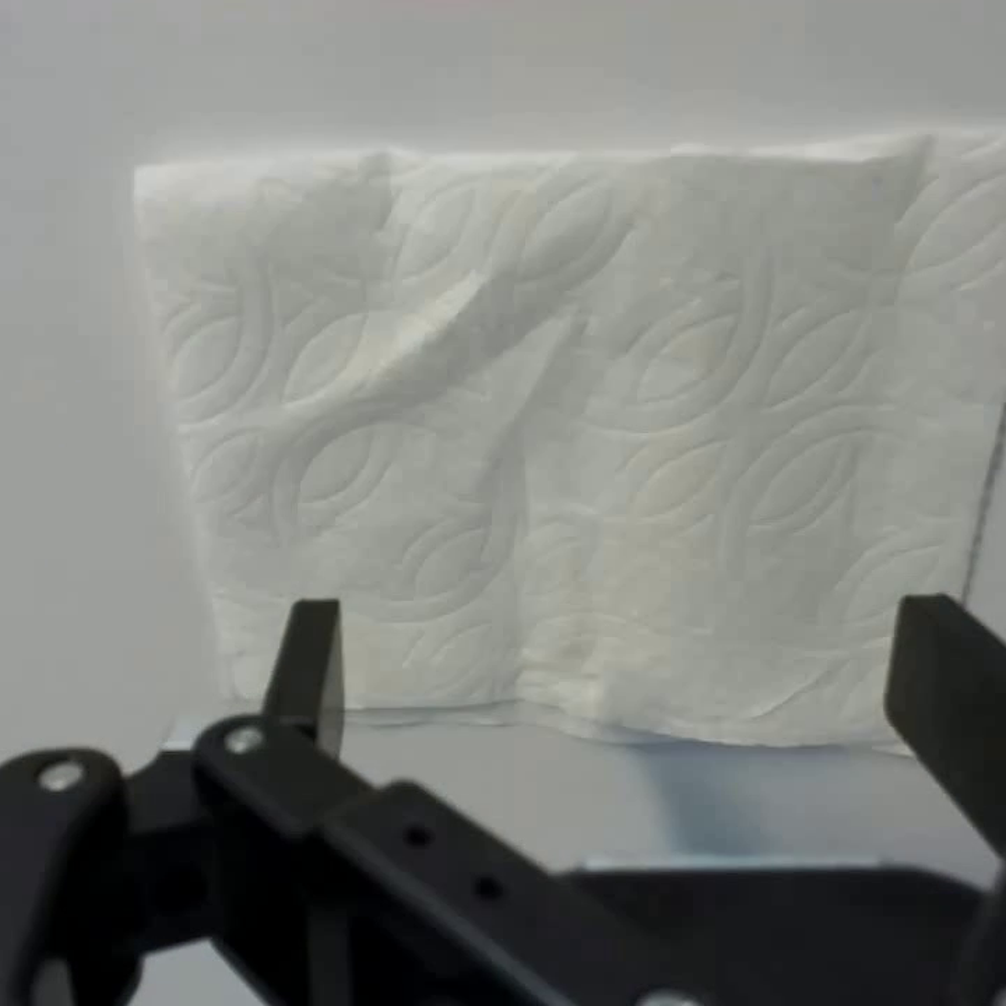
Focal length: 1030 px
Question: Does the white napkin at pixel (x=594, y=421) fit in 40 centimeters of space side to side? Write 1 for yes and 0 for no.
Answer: 1

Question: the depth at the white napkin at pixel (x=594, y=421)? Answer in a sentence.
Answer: The estimated depth of the white napkin at pixel (x=594, y=421) from the camera is 8.8 inches.

